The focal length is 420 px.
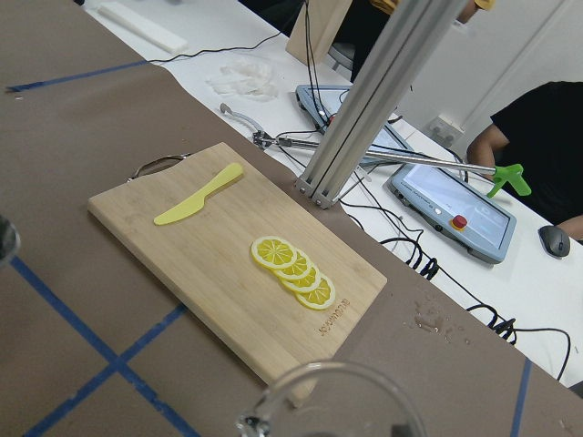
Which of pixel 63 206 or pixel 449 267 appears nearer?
pixel 63 206

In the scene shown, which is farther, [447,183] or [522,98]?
[522,98]

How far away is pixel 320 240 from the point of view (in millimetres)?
595

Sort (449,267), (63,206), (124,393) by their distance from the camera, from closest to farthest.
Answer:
(124,393), (63,206), (449,267)

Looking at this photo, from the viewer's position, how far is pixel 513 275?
934 millimetres

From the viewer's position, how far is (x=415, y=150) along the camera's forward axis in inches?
45.48

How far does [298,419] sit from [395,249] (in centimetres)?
57.8

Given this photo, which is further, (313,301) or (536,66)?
(536,66)

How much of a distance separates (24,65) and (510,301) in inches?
38.25

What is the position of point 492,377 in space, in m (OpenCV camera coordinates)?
(0.271, 0.218, 0.570)

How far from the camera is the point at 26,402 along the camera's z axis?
0.351m

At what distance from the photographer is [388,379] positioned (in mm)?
496

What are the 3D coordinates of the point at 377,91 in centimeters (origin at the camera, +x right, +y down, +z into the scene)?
(10.8, -15.9, 53.4)

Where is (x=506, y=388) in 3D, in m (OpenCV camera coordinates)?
(0.289, 0.231, 0.566)

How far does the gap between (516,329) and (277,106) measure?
0.710 meters

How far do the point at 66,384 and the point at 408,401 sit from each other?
1.178 feet

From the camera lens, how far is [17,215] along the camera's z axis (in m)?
0.463

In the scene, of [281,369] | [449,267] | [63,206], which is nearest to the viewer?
[281,369]

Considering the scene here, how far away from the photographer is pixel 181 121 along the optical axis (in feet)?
2.250

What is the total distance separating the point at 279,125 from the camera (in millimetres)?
983

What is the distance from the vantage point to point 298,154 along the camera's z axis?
0.931 metres

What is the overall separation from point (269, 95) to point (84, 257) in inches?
28.01

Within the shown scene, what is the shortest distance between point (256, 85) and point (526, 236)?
0.783 metres
